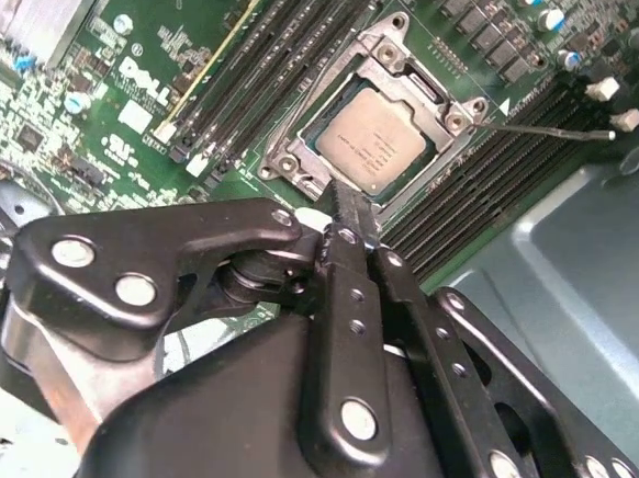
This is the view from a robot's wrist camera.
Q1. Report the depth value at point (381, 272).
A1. approximately 11.9 centimetres

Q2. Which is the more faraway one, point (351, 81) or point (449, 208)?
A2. point (449, 208)

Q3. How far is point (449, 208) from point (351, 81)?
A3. approximately 8.5 centimetres

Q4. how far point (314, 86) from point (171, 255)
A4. approximately 15.0 centimetres

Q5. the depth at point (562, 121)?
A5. approximately 21.4 centimetres

